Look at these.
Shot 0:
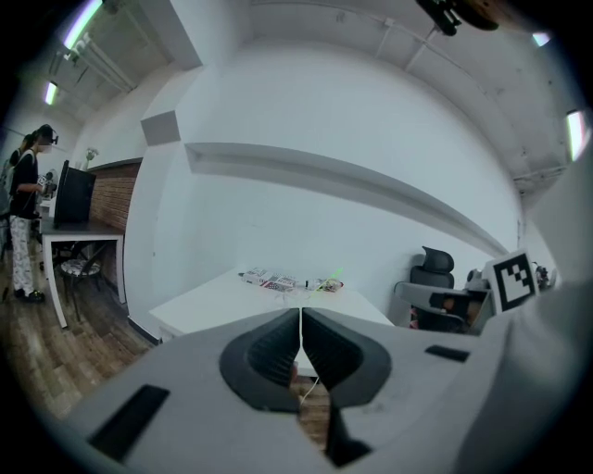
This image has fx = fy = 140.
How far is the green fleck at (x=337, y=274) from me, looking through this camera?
The green fleck at (x=337, y=274) is at a depth of 84.2 centimeters.
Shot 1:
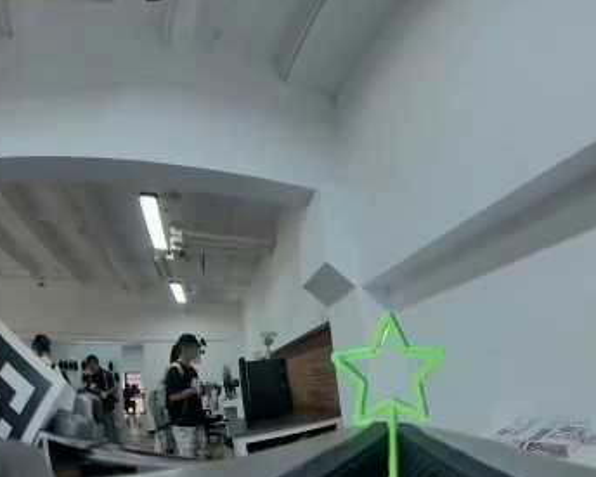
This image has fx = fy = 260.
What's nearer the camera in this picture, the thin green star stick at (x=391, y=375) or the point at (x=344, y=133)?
Between the thin green star stick at (x=391, y=375) and the point at (x=344, y=133), the lens is nearest to the thin green star stick at (x=391, y=375).
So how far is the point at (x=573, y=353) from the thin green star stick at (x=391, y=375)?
Measured in 3D, the distance from the point at (x=573, y=353) to the thin green star stick at (x=391, y=375) is 83.6 centimeters.
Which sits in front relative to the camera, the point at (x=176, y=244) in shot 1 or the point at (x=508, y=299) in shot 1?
Of the point at (x=508, y=299) in shot 1 and the point at (x=176, y=244) in shot 1, the one nearer the lens is the point at (x=508, y=299) in shot 1.
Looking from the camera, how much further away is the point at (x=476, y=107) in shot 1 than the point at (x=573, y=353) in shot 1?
Taking the point at (x=573, y=353) in shot 1 as the reference, the point at (x=476, y=107) in shot 1 is farther away by 35.0 centimeters.
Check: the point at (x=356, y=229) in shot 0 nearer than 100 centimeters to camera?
yes
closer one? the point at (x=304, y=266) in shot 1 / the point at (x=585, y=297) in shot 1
The nearer to the camera, of the point at (x=304, y=266) in shot 1 and the point at (x=585, y=297) in shot 1, is the point at (x=585, y=297) in shot 1.
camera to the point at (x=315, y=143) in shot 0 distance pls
Relative to the camera, the point at (x=315, y=143) in shot 0 sits at a depth of 67.6 centimeters.
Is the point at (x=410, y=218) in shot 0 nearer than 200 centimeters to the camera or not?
yes
